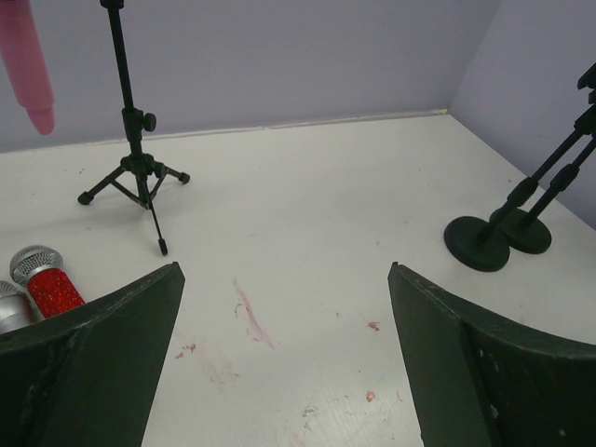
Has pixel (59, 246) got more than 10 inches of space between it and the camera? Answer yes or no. yes
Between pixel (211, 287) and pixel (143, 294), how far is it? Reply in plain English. Looks like 14.6 inches.
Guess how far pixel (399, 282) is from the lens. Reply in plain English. Close to 5.3 inches.
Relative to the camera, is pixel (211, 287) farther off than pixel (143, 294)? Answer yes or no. yes
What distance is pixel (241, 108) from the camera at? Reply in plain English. It's 28.6 inches away.
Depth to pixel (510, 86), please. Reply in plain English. Approximately 33.4 inches.
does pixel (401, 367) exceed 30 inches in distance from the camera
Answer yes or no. no
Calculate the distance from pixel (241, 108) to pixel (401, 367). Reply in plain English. Just about 21.8 inches.
